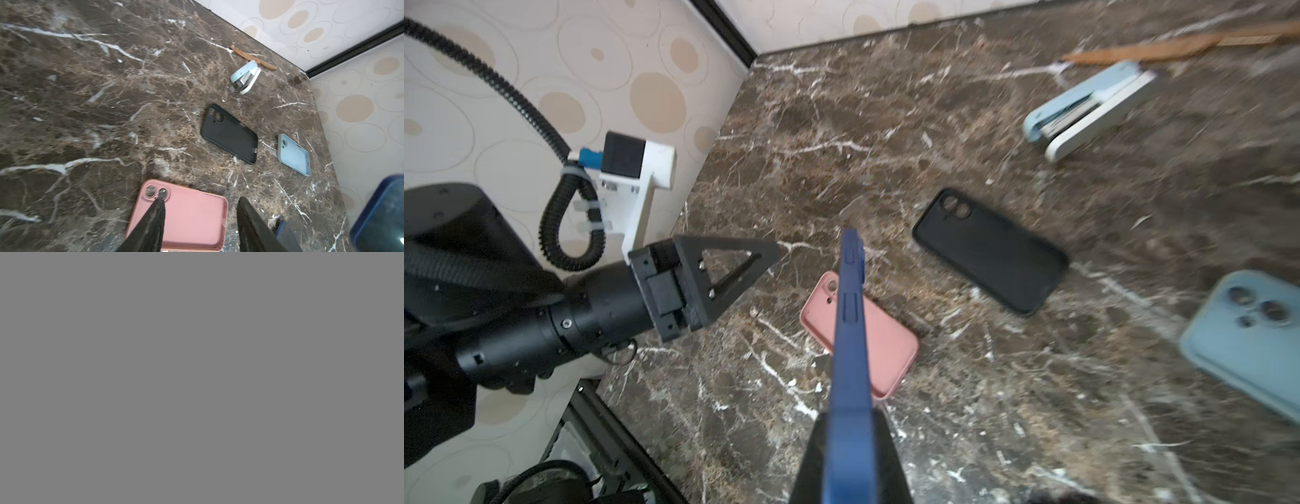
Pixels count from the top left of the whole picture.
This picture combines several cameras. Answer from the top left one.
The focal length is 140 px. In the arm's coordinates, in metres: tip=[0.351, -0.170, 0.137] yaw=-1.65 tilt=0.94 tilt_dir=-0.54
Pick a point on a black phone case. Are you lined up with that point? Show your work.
Black phone case: at (229, 133)
Where the gripper would land if lowered straight down: (150, 193)
Gap right in the image: about 0.149 m
Gap up in the image: about 0.103 m
Image right, in the arm's axes = (cos(yaw), sin(yaw)) = (cos(-1.65), sin(-1.65)) = (-0.079, -0.997)
Image up, in the arm's axes = (-sin(yaw), cos(yaw)) = (0.997, -0.079)
Move = gap right * image right + gap up * image up = 0.149 * (-0.079, -0.997) + 0.103 * (0.997, -0.079) = (0.091, -0.157) m
New position = tip + move = (0.351, -0.170) + (0.091, -0.157) = (0.442, -0.327) m
Length of the move = sqrt(0.091^2 + (-0.157)^2) = 0.181 m
Lined up (within 0.02 m)? 0.181 >= 0.02, so no
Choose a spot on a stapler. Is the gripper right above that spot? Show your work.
Stapler: at (245, 76)
Where the gripper would land if lowered straight down: (150, 193)
Gap right in the image: about 0.196 m
Gap up in the image: about 0.241 m
Image right, in the arm's axes = (cos(yaw), sin(yaw)) = (cos(-1.65), sin(-1.65)) = (-0.079, -0.997)
Image up, in the arm's axes = (-sin(yaw), cos(yaw)) = (0.997, -0.079)
Move = gap right * image right + gap up * image up = 0.196 * (-0.079, -0.997) + 0.241 * (0.997, -0.079) = (0.225, -0.214) m
New position = tip + move = (0.351, -0.170) + (0.225, -0.214) = (0.576, -0.384) m
Length of the move = sqrt(0.225^2 + (-0.214)^2) = 0.311 m
Lined up (within 0.02 m)? 0.311 >= 0.02, so no
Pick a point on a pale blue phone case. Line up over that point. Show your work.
Pale blue phone case: at (294, 155)
Where the gripper would land if lowered straight down: (150, 193)
Gap right in the image: about 0.396 m
Gap up in the image: about 0.079 m
Image right, in the arm's axes = (cos(yaw), sin(yaw)) = (cos(-1.65), sin(-1.65)) = (-0.079, -0.997)
Image up, in the arm's axes = (-sin(yaw), cos(yaw)) = (0.997, -0.079)
Move = gap right * image right + gap up * image up = 0.396 * (-0.079, -0.997) + 0.079 * (0.997, -0.079) = (0.047, -0.401) m
New position = tip + move = (0.351, -0.170) + (0.047, -0.401) = (0.398, -0.571) m
Length of the move = sqrt(0.047^2 + (-0.401)^2) = 0.404 m
Lined up already (within 0.02 m)? 0.404 >= 0.02, so no
